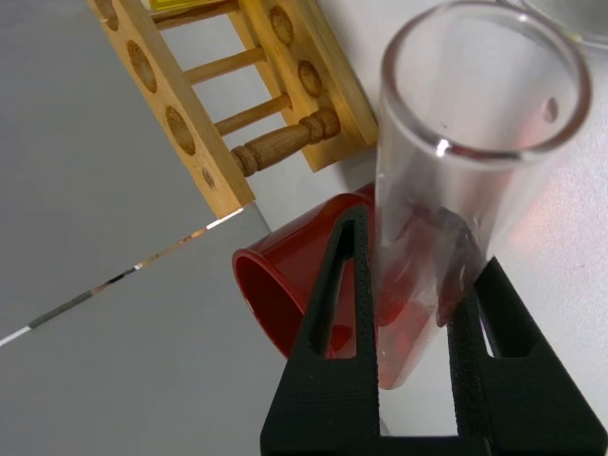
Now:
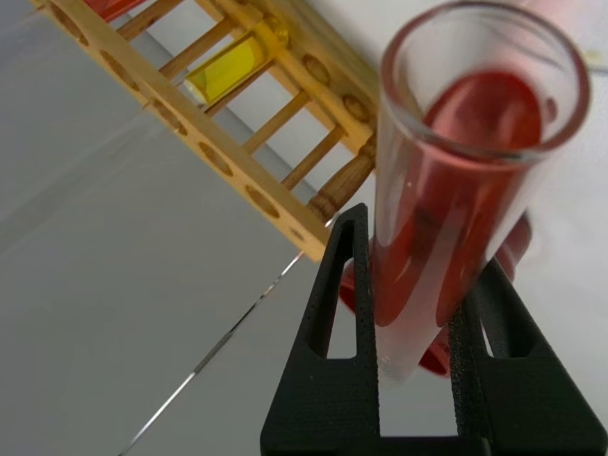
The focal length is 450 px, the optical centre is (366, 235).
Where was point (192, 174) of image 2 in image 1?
[104, 108]
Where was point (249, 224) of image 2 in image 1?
[152, 181]
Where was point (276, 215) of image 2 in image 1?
[191, 152]
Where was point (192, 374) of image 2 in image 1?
[28, 326]
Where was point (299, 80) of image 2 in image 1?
[259, 34]
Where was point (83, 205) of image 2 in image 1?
out of view
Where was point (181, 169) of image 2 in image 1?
[94, 98]
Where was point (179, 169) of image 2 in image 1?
[91, 97]
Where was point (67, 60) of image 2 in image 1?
out of view
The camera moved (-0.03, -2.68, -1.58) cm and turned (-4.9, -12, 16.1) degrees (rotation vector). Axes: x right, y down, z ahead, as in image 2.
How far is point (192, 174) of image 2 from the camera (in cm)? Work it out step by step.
Match in image 1: (104, 108)
Lens distortion: small
Corrected for the turn = (104, 108) rotated by (4.9, 12, -16.1) degrees = (186, 140)
Shift in y = 140 - 174 = -34 px
Pixels from centre = 140 - 235 = -95 px
Depth = (focal length × move down - pixels from centre × move ahead) / shift = (450 × (-2.68) - (-95) × (-1.58)) / (-34) = (-1206 - 150.1) / (-34) = -1356.1 / (-34) = 39.9 cm
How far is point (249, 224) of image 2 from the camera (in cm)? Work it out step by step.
Match in image 1: (152, 181)
Lens distortion: small
Corrected for the turn = (152, 181) rotated by (4.9, 12, -16.1) degrees = (245, 193)
Shift in y = 193 - 224 = -31 px
Pixels from centre = 193 - 235 = -42 px
Depth = (focal length × move down - pixels from centre × move ahead) / shift = (450 × (-2.68) - (-42) × (-1.58)) / (-31) = (-1206 - 66.36) / (-31) = -1272.36 / (-31) = 41.0 cm
